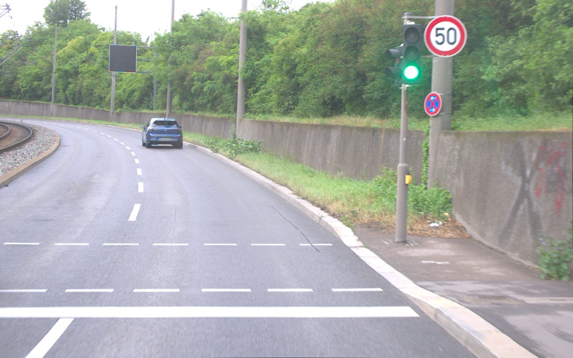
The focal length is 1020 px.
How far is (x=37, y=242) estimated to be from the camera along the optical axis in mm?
14659

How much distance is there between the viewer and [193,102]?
240 feet

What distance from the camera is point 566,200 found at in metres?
11.9

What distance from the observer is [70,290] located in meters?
10.6

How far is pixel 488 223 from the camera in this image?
14.9m

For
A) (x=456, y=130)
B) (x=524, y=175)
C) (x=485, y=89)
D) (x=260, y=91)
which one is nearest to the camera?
(x=524, y=175)

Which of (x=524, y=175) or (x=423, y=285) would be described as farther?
(x=524, y=175)

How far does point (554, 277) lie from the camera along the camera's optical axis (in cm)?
1148

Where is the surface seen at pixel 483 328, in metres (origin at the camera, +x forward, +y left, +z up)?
(8.12, -1.58, -1.21)

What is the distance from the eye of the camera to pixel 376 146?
23.6 metres

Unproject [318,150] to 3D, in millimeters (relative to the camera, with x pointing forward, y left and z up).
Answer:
(29990, -1006, 716)

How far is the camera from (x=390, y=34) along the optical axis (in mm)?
23892

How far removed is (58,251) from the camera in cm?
1370

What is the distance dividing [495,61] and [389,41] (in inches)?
156

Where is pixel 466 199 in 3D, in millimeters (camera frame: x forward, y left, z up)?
(16401, -2926, -380)

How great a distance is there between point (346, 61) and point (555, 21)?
37.7 feet

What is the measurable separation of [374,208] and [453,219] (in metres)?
1.70

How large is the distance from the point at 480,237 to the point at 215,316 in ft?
22.9

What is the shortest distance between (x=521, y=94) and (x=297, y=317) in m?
9.70

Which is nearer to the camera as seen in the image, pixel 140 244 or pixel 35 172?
pixel 140 244

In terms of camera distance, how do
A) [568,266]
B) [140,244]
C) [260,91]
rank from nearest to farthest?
[568,266] < [140,244] < [260,91]

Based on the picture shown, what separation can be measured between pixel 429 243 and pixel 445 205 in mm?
2074

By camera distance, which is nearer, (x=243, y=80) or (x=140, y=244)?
(x=140, y=244)
